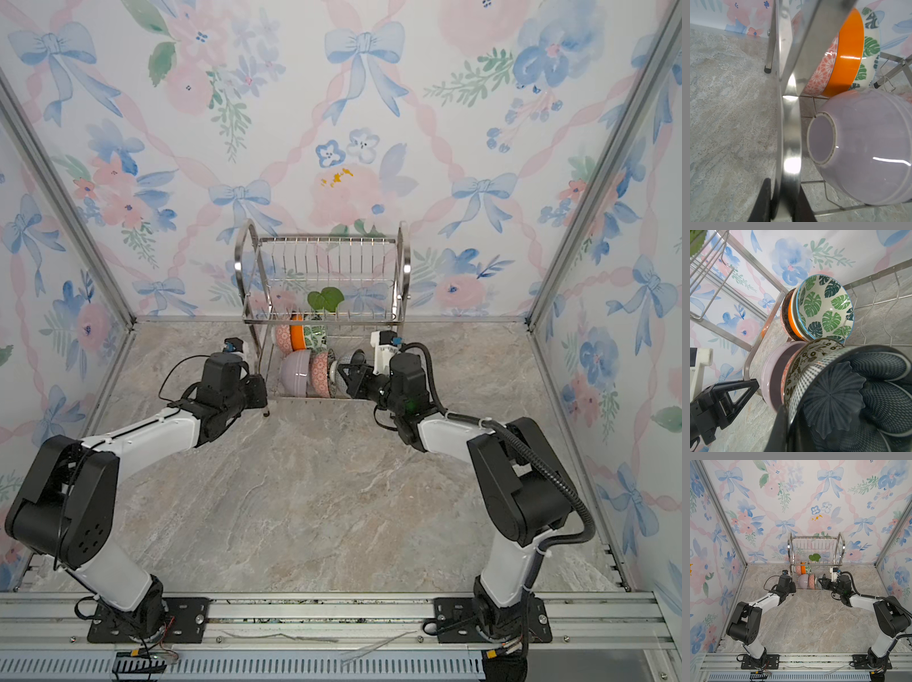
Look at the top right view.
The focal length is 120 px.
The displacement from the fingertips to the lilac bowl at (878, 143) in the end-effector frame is 2.8 inches to the right, 1.1 inches up and 0.4 inches forward.
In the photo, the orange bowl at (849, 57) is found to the right of the gripper.
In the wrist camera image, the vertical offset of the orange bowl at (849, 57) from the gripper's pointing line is 3.1 inches up.
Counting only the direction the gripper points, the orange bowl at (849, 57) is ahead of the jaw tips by 3.6 inches.
